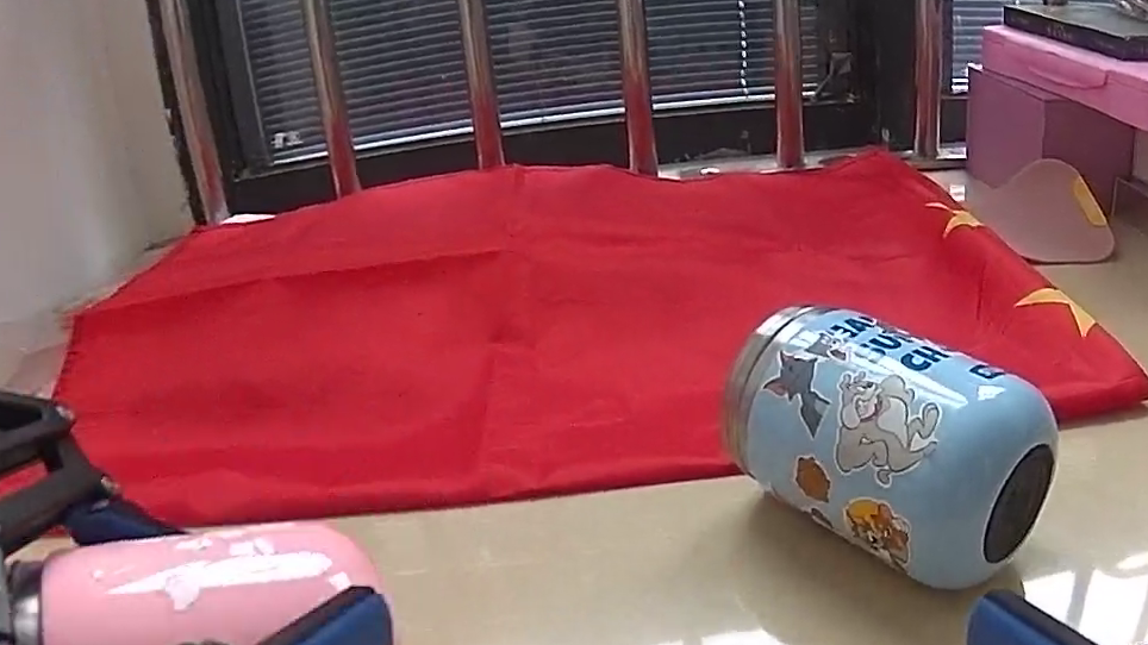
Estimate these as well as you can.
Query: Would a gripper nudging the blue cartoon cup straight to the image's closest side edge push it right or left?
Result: Right
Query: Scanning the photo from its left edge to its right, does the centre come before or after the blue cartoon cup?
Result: Before
